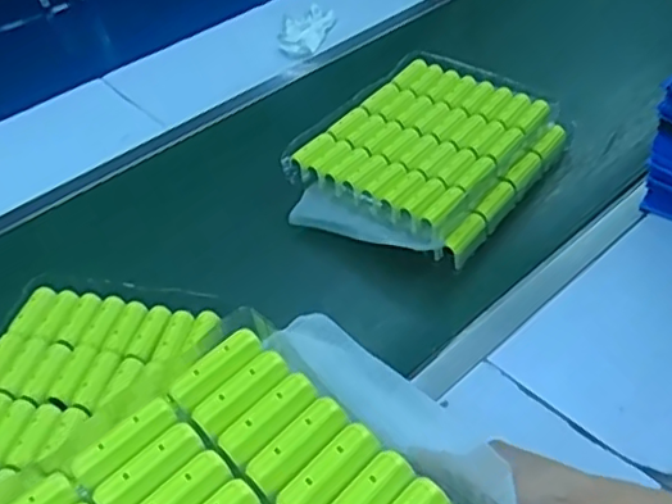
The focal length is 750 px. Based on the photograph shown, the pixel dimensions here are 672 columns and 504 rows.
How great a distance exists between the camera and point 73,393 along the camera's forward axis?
885mm

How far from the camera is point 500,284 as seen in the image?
1.046 m

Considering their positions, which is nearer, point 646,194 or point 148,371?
point 148,371

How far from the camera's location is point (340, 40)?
4.990 ft

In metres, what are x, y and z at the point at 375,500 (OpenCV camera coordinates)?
(0.025, 0.156, 0.476)

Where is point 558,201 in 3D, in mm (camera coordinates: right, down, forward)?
(337, -76, 1122)

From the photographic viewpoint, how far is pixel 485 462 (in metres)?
0.488

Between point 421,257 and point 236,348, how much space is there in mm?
483

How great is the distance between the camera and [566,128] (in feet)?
3.798

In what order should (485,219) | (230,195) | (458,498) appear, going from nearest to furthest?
(458,498)
(485,219)
(230,195)

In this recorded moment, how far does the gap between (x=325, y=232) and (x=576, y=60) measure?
653 millimetres

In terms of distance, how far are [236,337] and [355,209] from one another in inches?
18.84

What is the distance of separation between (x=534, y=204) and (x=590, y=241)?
9.9cm

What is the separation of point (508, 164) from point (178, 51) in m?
0.752

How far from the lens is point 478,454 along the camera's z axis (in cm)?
49.2

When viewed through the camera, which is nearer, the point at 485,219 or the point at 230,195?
the point at 485,219

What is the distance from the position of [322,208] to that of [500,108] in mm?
325

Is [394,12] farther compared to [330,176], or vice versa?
[394,12]

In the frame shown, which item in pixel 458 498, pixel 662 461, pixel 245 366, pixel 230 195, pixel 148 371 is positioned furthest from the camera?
pixel 230 195

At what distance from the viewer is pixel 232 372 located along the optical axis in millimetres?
566

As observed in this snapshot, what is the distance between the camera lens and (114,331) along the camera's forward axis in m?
0.943

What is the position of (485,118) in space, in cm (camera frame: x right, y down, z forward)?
(22.6, -20.2, 112.6)

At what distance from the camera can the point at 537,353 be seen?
0.870 metres
